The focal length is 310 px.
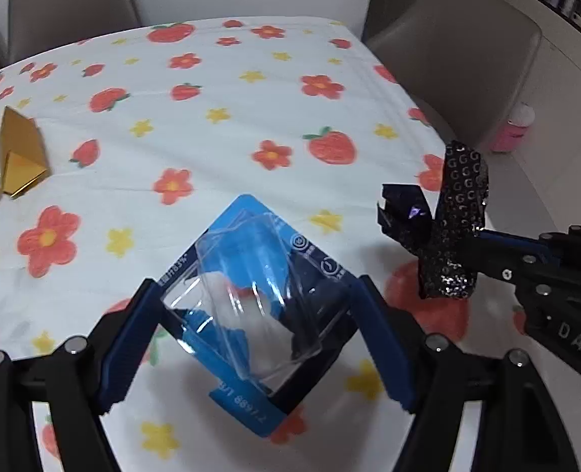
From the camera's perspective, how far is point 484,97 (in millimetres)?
681

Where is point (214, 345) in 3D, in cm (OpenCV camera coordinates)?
(-2.8, 4.3, 11.2)

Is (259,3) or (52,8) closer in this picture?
(52,8)

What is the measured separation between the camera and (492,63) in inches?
24.18

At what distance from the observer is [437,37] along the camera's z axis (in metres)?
0.704

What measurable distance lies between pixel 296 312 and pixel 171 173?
0.613 ft

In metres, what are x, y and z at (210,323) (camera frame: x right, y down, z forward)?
(-0.030, 0.035, 0.115)

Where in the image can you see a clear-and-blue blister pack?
(260, 305)

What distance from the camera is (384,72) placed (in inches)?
14.94

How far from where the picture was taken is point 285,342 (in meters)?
0.113

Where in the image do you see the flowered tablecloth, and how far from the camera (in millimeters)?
[205, 139], 273 millimeters

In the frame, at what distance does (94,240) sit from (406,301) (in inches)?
9.59

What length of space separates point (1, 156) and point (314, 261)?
309mm

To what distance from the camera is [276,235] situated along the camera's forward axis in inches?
5.05

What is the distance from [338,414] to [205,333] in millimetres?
117

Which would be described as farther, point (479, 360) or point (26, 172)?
point (26, 172)

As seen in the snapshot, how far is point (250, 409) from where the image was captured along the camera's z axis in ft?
0.347

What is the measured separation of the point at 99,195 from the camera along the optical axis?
22.8 centimetres

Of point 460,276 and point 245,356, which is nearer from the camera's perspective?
point 245,356
